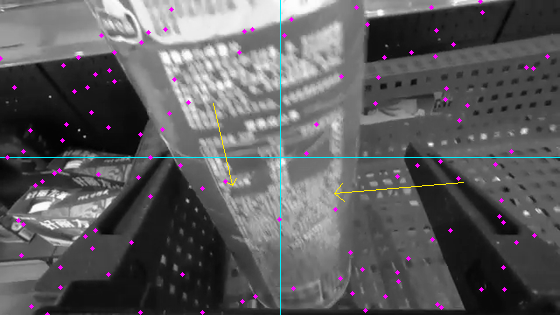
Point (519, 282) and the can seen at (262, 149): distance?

about 6.4 centimeters

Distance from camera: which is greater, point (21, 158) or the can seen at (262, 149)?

point (21, 158)

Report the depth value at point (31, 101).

about 58.8 centimeters

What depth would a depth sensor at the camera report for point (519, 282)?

about 6.1 centimeters

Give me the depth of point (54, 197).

about 48.1 centimeters

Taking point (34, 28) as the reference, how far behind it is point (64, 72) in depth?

about 33.6 centimeters

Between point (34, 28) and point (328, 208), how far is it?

about 25.0 centimeters

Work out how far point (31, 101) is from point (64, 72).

about 12.2 centimeters

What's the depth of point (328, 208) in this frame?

about 9.8 centimeters

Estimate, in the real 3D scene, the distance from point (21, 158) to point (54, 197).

about 24.5 centimeters

